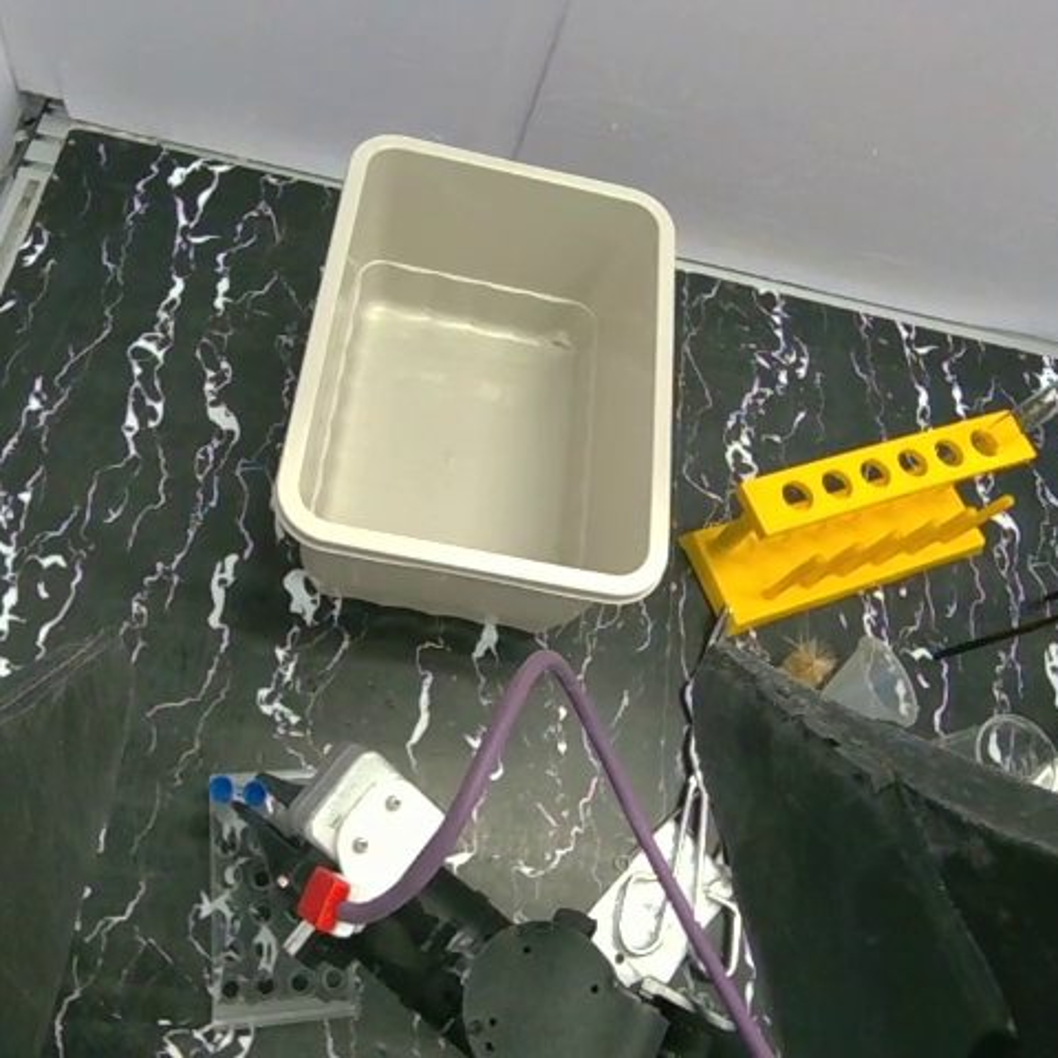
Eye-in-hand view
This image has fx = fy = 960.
**Pulling the yellow tube rack located at (858, 514) to centre it in the picture: is the trailing edge its left or right side?
a: left
b: right**
b

**With columns numbered from the right edge, is the column shift that would bring the yellow tube rack located at (858, 514) to the centre positive or negative?
a: positive
b: negative**
a

